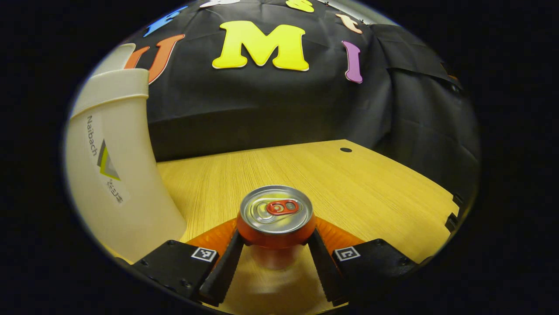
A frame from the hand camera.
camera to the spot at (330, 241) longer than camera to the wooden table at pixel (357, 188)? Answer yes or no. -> No
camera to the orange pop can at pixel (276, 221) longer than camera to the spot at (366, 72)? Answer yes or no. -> No
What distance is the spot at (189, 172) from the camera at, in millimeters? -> Roughly 367 mm
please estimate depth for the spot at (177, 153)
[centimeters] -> Roughly 41.2 cm
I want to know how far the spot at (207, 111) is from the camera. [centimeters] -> Roughly 38.3 cm
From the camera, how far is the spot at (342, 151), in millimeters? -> Roughly 525 mm
